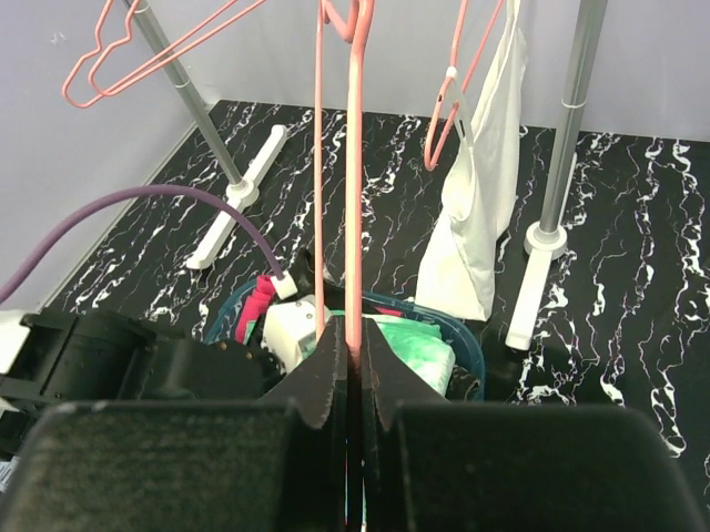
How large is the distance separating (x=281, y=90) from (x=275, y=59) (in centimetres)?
8.0

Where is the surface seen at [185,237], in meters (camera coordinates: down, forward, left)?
(-0.063, 0.828, 0.332)

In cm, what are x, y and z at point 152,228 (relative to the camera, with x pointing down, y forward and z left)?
(-8.4, 86.2, 41.2)

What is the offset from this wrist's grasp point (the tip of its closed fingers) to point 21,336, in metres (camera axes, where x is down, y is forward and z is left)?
(0.026, 0.148, 0.232)

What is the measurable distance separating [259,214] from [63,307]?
0.396 meters

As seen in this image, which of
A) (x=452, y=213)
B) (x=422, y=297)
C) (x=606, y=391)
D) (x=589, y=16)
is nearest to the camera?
(x=589, y=16)

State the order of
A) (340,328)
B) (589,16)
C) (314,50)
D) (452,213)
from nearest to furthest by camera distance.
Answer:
(340,328)
(589,16)
(452,213)
(314,50)

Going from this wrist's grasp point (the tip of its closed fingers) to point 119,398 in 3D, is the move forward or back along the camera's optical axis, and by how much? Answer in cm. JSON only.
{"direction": "forward", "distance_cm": 15.3}

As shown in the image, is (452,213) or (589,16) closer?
(589,16)

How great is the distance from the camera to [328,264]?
0.721 meters

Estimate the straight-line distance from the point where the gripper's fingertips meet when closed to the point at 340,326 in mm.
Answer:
20

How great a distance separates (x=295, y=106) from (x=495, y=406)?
1.047 meters

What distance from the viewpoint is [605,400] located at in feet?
1.707

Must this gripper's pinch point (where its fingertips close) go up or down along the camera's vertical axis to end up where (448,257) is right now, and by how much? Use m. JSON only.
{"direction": "up", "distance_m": 0.040}

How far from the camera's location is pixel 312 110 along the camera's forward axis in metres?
0.975

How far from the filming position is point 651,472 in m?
0.031

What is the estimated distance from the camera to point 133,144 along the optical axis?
98.4 cm

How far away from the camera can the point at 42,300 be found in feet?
2.667

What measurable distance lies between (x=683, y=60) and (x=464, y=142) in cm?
46.5

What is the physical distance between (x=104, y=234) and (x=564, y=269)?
0.862 m

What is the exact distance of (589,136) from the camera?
761mm

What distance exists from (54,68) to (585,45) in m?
0.891

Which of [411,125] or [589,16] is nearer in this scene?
[589,16]

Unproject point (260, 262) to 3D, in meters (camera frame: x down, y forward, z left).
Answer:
(-0.015, 0.755, 0.172)

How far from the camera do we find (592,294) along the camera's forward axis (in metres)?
0.598

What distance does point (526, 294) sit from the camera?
1.960 ft

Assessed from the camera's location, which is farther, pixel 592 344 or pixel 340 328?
pixel 592 344
